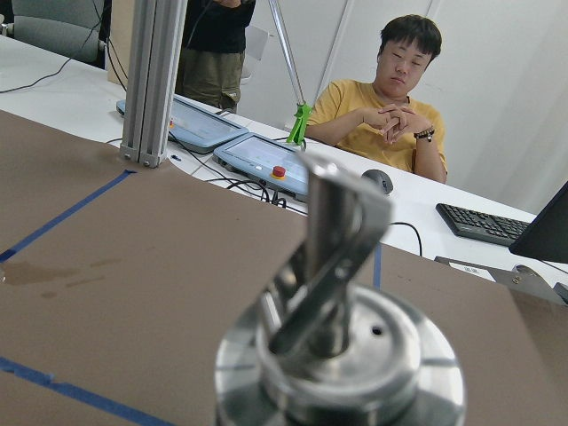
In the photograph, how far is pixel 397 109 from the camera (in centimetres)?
133.7

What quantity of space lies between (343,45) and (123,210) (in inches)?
82.48

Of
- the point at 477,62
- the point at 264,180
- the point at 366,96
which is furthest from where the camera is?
the point at 477,62

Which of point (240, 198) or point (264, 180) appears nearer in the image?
point (240, 198)

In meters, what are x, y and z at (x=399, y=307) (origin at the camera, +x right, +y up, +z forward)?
(0.061, -0.051, 0.220)

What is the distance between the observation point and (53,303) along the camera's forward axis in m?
0.39

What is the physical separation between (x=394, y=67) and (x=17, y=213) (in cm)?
130.5

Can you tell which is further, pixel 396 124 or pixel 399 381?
pixel 396 124

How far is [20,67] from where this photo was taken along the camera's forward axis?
1178mm

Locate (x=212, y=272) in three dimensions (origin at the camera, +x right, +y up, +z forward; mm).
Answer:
(-86, -71, 486)

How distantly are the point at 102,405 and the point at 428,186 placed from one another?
3.641 feet

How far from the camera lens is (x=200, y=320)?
41.7cm

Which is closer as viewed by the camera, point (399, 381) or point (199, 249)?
point (399, 381)

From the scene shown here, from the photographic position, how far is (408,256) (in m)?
0.64

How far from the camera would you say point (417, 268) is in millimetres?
619

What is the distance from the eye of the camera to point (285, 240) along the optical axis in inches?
23.20

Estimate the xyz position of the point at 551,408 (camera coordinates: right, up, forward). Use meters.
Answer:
(0.292, -0.216, 0.446)

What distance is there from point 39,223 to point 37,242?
3.7 centimetres

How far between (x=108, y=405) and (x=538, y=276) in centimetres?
78.3

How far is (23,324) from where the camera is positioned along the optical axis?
359 millimetres

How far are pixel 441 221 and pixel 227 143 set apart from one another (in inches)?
22.76

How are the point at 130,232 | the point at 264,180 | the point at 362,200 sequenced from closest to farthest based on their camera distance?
1. the point at 362,200
2. the point at 130,232
3. the point at 264,180

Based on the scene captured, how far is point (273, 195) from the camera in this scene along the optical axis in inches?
35.02
